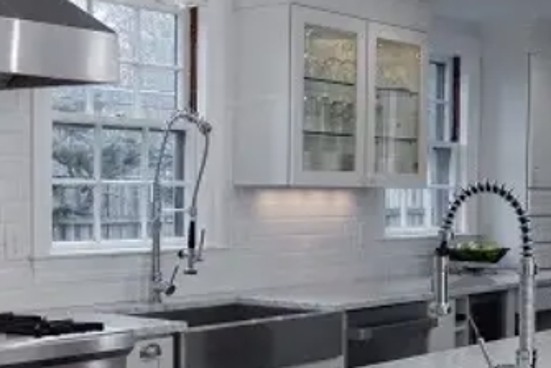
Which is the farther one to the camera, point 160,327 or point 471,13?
point 471,13

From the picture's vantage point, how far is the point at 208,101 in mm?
5210

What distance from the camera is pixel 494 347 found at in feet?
11.5

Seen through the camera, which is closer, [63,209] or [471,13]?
[63,209]

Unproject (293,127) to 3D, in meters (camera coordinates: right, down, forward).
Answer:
(0.08, -0.26, 5.18)

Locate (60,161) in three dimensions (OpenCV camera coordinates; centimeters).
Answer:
(-88, -9, 464)

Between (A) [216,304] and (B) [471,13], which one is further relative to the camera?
(B) [471,13]

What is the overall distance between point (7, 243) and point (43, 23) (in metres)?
1.05

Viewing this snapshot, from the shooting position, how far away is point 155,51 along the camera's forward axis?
5.08 metres

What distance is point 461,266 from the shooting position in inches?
262

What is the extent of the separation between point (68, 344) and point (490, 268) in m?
3.80

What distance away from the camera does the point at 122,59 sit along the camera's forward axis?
4.90 meters

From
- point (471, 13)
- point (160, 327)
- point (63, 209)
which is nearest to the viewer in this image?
point (160, 327)

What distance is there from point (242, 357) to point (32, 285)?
2.83 feet

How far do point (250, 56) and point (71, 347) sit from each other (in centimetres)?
213

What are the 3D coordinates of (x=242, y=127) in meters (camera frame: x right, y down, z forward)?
(-0.15, -0.26, 5.30)

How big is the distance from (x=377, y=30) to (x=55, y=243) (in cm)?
206

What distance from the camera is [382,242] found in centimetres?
627

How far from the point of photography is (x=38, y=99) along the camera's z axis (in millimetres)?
4423

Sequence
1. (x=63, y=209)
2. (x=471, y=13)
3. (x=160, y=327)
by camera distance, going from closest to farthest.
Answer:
(x=160, y=327) → (x=63, y=209) → (x=471, y=13)

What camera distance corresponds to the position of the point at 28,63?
3.53 metres

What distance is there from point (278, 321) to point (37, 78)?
135cm

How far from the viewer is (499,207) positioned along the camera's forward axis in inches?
283
